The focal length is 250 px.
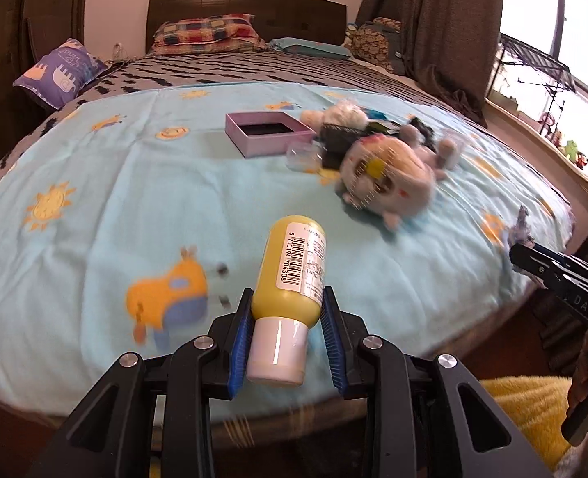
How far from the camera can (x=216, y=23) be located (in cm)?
104.1

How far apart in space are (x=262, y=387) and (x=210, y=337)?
0.175ft

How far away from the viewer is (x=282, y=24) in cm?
131.0

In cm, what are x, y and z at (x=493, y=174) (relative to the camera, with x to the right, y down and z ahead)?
(31.7, -10.0, 30.0)

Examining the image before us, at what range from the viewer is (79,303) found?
105mm

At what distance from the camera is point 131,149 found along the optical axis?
222mm

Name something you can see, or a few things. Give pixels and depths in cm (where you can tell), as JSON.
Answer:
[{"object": "yellow mat", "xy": [522, 415]}, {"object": "yellow bottle", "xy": [295, 271], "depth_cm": 10.6}, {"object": "open pink box", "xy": [267, 132]}, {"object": "light blue blanket", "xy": [132, 189], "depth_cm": 17.6}, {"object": "grey plush toy", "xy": [387, 181], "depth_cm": 16.2}]

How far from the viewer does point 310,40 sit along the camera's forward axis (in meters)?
1.444

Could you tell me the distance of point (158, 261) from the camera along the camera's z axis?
0.443 feet

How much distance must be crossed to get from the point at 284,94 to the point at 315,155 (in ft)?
0.890

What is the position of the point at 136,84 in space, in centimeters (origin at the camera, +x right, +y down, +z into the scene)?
(-42.4, -41.3, 48.7)

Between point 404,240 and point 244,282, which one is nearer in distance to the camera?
point 244,282

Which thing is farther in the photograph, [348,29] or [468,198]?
[348,29]

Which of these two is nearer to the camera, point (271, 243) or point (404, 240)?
point (271, 243)

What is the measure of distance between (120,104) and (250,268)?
0.456 meters

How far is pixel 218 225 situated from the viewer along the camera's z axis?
0.162 metres

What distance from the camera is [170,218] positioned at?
161mm

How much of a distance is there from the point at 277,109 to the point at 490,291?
1.203 ft
